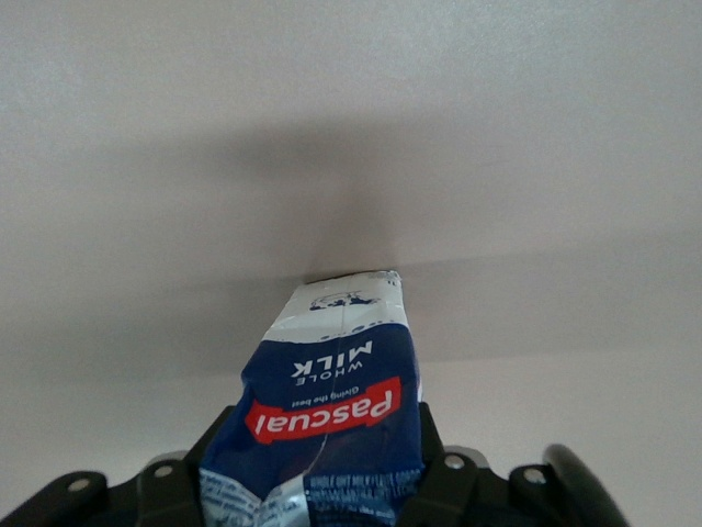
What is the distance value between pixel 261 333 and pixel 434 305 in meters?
0.133

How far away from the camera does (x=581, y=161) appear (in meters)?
0.259

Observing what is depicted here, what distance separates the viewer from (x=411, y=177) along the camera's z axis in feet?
0.889

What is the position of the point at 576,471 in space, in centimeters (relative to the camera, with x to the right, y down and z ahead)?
(5.4, 5.0, 10.2)

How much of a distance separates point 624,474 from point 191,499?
1.286 feet

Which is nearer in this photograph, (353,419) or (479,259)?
(353,419)

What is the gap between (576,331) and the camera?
0.305m

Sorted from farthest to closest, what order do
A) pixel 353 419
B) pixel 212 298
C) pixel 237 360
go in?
pixel 237 360
pixel 212 298
pixel 353 419

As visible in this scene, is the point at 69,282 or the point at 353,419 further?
the point at 69,282

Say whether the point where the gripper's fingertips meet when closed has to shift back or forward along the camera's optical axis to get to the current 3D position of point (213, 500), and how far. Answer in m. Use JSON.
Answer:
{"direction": "back", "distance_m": 0.053}

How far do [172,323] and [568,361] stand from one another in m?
0.303

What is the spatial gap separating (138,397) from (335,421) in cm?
29.8

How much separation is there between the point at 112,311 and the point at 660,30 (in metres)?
0.404

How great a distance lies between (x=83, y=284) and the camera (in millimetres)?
322

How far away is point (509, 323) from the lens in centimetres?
30.7

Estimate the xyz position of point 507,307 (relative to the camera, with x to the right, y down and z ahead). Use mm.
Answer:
(109, 30, 302)

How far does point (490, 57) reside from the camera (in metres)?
0.240

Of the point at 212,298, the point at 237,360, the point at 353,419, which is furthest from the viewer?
the point at 237,360

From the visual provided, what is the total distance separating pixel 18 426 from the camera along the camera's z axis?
15.27 inches

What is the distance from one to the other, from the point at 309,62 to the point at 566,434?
0.339 meters

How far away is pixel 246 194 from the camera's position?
0.931ft

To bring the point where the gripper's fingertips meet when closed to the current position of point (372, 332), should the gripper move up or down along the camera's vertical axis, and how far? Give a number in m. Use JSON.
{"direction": "up", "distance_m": 0.029}

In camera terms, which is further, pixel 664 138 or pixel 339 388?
pixel 664 138

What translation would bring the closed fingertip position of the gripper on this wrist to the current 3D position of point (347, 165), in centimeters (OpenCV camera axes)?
(0.7, -12.3, 10.7)

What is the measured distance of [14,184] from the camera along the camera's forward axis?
0.294 m

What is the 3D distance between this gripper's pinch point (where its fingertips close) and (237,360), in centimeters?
19.4

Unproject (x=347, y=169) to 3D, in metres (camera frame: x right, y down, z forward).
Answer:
(-0.004, -0.061, 0.272)
